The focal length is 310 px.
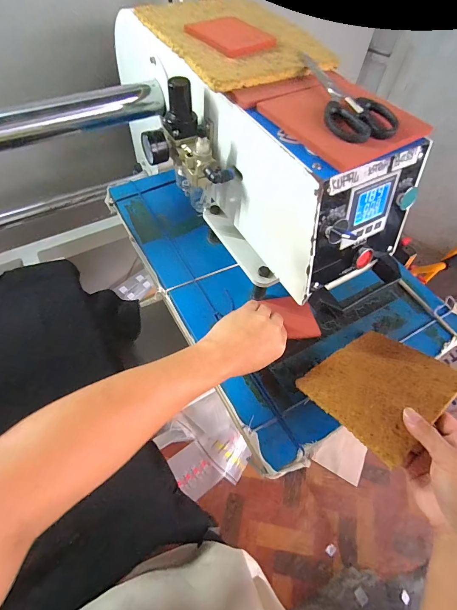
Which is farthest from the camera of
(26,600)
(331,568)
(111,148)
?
(331,568)

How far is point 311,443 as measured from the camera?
39.7cm

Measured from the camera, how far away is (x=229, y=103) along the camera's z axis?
0.347 meters

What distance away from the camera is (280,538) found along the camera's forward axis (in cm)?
115.7

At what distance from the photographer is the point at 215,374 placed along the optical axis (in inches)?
13.46

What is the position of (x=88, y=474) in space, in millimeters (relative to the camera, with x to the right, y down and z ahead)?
(-114, 137, 247)

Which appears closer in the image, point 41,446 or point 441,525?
point 41,446

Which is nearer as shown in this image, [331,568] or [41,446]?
[41,446]

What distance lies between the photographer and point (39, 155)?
90.7 centimetres

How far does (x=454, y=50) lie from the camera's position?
3.365ft

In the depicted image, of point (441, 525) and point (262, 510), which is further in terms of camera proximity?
point (262, 510)

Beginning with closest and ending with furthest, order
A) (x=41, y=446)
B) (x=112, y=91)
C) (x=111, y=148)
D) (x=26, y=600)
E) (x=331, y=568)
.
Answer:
(x=41, y=446) → (x=26, y=600) → (x=112, y=91) → (x=111, y=148) → (x=331, y=568)

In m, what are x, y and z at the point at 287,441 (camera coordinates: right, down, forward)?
(0.075, 0.175, 0.391)

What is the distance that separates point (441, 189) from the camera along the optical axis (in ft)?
4.450

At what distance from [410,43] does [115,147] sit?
3.544 ft

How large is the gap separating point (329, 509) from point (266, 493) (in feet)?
0.995

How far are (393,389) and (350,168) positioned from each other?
10.14 inches

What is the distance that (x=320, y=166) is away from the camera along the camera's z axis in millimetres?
286

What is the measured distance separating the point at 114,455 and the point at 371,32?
1.458 metres

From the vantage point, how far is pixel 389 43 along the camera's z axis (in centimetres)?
108.3

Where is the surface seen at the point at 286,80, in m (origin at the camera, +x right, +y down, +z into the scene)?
(0.069, -0.264, 0.360)

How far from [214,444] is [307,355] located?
690 millimetres

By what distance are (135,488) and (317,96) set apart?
58.8cm
